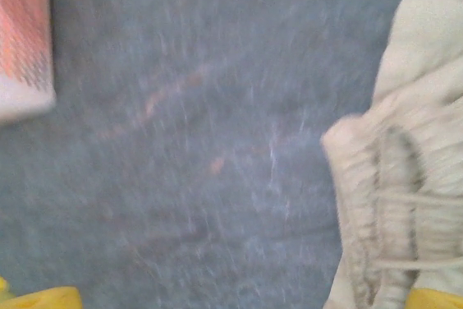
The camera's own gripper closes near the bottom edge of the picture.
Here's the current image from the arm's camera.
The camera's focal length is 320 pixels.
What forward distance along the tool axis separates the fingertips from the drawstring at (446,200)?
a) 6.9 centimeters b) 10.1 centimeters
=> b
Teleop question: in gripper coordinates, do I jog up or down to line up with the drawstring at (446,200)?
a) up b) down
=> b
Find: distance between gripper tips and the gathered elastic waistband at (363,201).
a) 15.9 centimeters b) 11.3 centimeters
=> a
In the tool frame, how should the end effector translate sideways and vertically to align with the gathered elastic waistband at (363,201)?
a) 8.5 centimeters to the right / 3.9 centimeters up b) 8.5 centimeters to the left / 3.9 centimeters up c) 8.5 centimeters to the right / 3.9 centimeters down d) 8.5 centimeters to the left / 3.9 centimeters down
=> c
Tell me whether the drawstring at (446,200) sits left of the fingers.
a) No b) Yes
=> a
